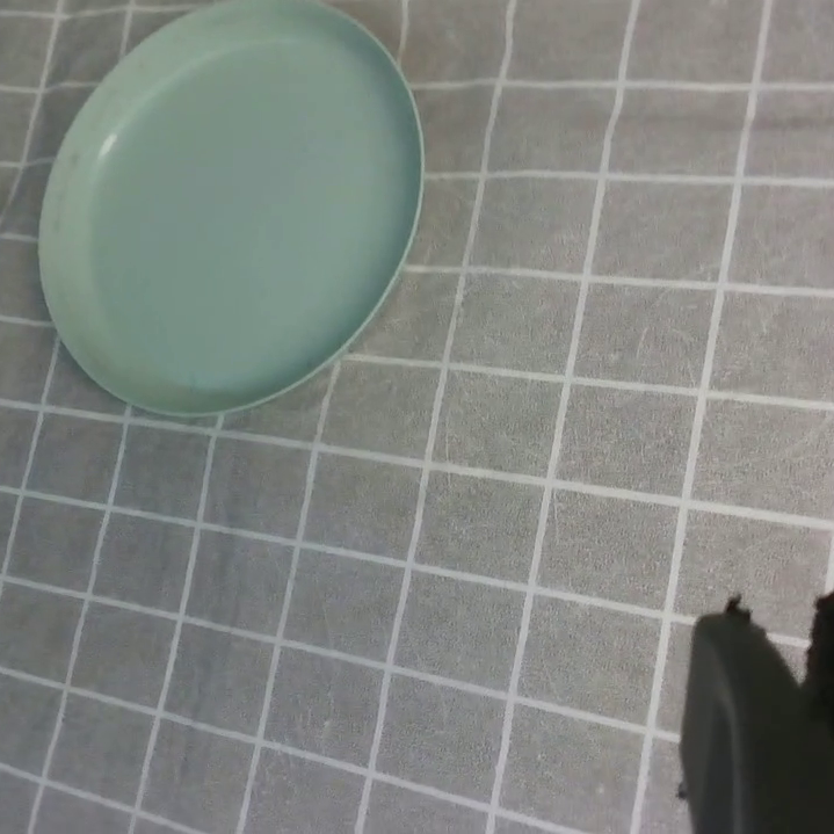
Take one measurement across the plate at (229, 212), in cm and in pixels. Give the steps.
Actual size ~ 19.2 cm
Opposite edges: (84, 368), (379, 43)
Size in the image = sqrt((379 - 84)**2 + (368 - 43)**2) = 439 px
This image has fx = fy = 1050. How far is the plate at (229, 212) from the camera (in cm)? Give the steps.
Distance = focal length * actual size / size in the image = 1050 * 19.2 / 439 = 45.9 cm
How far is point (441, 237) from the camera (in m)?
0.432
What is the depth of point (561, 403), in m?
0.399
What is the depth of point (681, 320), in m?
0.387
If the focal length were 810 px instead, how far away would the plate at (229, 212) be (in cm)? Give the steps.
Distance = focal length * actual size / size in the image = 810 * 19.2 / 439 = 35.4 cm
